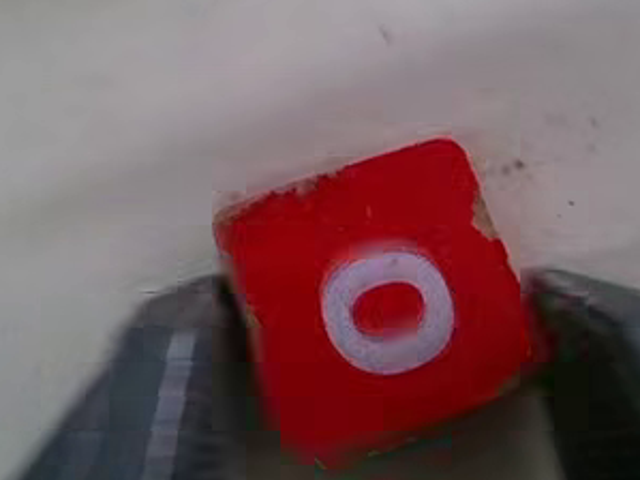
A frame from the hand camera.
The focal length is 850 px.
In this image, the depth of pixel 268,206 is roughly 102 mm.
The additional distance from the camera to pixel 41,200, beyond pixel 80,414, is 34 mm.
In this image, the depth of pixel 459,238 is roughly 100 mm.
Judging by eye, pixel 221,221 is 96 mm from the camera.
The distance from the camera to pixel 131,350 is 84 mm.
